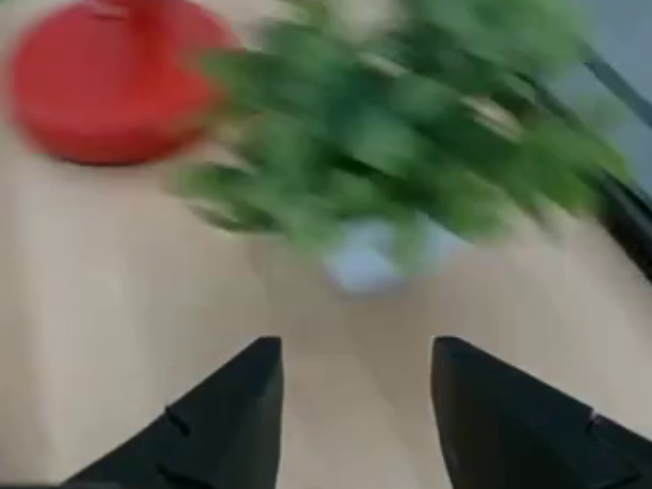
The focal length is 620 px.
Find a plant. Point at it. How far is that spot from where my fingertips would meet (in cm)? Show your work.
Where the fingertips would meet: pixel (354, 359), depth ≈ 10.9 cm
Plant: pixel (395, 126), depth ≈ 18.5 cm
Forward = object depth − fingertip depth = 18.5 − 10.9 = 7.6 cm
Right of the fingertips ≈ 2.0 cm
Down from the fingertips ≈ -5.8 cm
Straight-line distance = √(forward² + right² + down²) = √(7.6² + 2.0² + (-5.8)²) = 9.8 cm
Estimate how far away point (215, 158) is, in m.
0.36
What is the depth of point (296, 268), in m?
0.31
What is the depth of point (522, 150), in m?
0.20
